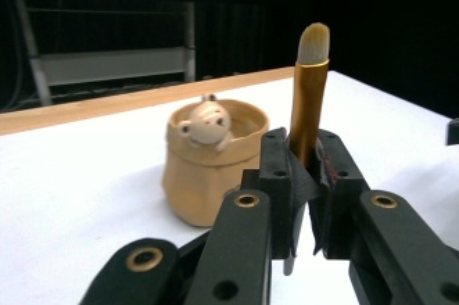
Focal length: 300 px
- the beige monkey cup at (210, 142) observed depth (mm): 193
